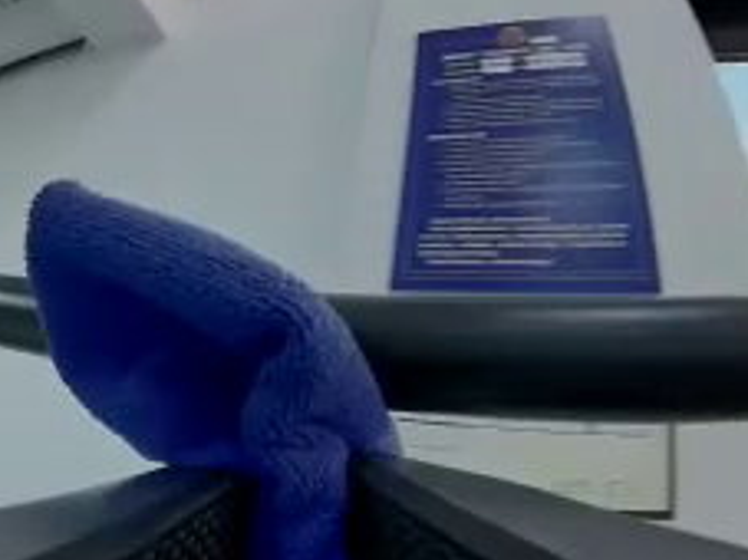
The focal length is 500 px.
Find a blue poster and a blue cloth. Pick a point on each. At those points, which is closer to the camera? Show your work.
Blue poster: at (518, 159), depth ≈ 58.1 cm
Blue cloth: at (202, 347), depth ≈ 9.8 cm
Depths: 9.8 < 58.1
Closer to the camera: blue cloth
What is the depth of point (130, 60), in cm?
109.4
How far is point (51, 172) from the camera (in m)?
0.97
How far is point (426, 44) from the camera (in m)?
0.75
